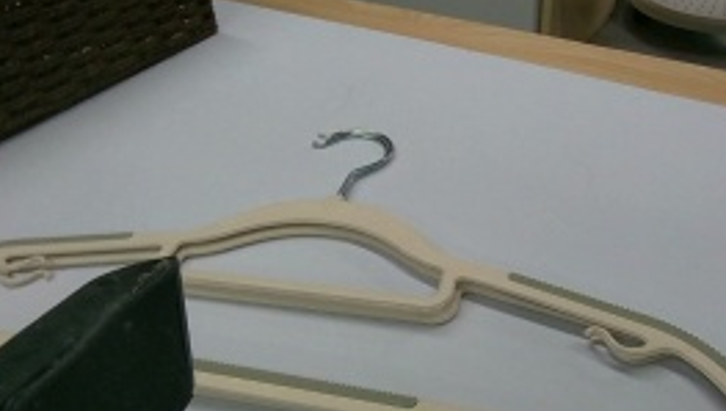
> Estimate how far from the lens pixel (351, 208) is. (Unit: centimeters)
34 cm
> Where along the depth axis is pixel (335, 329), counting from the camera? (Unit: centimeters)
27 cm
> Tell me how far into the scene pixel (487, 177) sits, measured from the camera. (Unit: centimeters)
35 cm
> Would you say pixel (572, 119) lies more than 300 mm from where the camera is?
yep
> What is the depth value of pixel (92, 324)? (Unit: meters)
0.07 m
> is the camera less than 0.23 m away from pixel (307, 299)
nope
